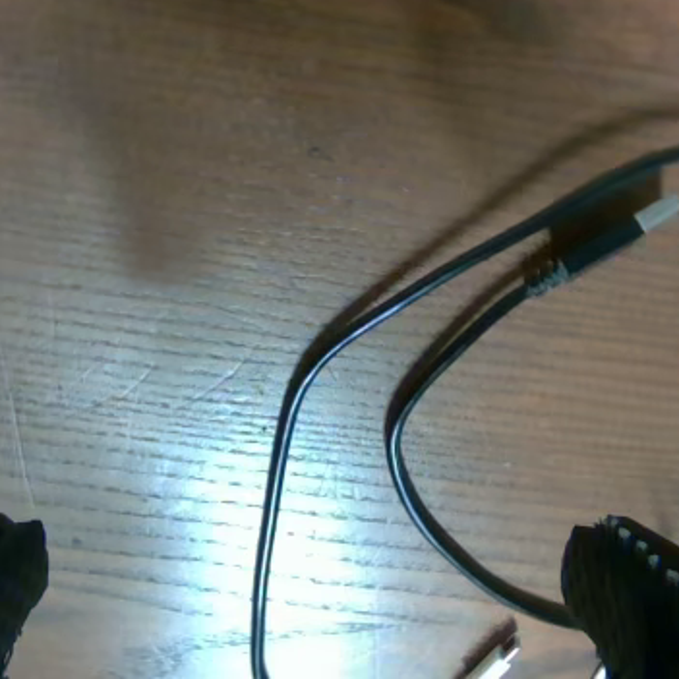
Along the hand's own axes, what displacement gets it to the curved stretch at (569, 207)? Right: 71 mm, up: 27 mm and forward: 97 mm.
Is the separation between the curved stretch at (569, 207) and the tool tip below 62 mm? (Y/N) N.
